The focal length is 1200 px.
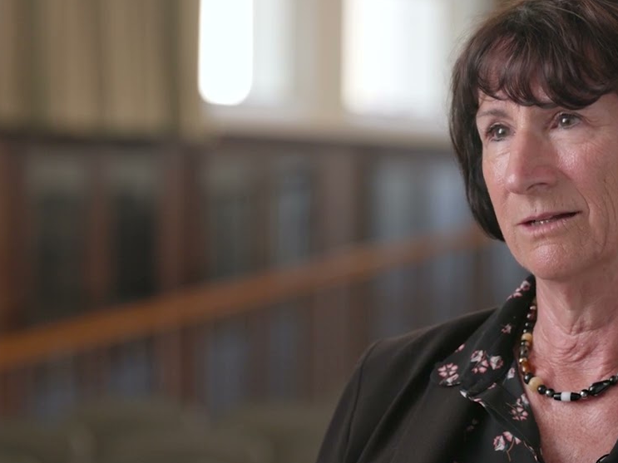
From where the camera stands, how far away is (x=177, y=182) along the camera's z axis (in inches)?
261

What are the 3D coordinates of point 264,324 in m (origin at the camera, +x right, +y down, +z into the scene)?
(-0.25, 0.52, 6.72)

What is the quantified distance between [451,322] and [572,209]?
29 cm

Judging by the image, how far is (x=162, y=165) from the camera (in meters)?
6.58

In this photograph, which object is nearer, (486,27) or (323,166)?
(486,27)

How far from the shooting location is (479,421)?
4.61ft

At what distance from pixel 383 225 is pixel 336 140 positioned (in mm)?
657

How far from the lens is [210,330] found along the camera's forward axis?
663 cm

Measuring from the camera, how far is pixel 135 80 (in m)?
6.29

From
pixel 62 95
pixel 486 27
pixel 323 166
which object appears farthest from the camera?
pixel 323 166

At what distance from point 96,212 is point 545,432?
206 inches

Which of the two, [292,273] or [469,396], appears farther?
[292,273]

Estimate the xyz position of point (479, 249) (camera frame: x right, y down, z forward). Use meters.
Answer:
(1.11, 0.12, 7.74)

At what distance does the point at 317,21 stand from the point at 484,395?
608 cm

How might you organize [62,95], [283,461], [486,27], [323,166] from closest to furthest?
[486,27], [283,461], [62,95], [323,166]

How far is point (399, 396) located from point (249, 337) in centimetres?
528

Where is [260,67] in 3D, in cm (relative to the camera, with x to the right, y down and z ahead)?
(-29, -98, 719)

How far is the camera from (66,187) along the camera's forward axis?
6.33 m

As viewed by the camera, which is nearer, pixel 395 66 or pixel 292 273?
pixel 292 273

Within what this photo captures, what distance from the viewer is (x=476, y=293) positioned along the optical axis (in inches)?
308

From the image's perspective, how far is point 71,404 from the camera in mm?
6003

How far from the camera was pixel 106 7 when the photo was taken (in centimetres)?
627

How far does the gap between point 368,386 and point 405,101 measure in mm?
6387
